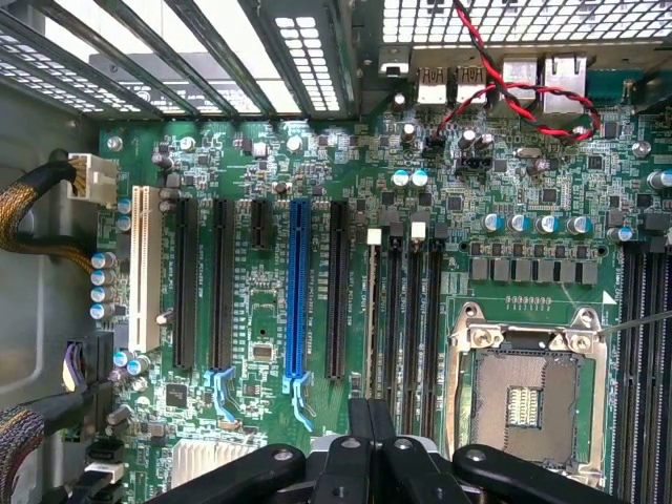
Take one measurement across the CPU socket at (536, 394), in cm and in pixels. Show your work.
True size ≈ 7.7 cm
Opposite edges: (446, 390), (605, 397)
Size in pixels = √((605 - 446)² + (397 - 390)²) = 159 px
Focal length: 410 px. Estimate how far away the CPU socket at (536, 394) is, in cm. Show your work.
Depth = focal length × true size / size in pixels = 410 × 7.7 / 159 = 19.9 cm
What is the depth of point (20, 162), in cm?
18.9
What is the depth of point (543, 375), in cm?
20.4
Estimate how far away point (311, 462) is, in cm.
9.8
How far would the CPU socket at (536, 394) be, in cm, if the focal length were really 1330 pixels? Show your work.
Depth = focal length × true size / size in pixels = 1330 × 7.7 / 159 = 64.4 cm
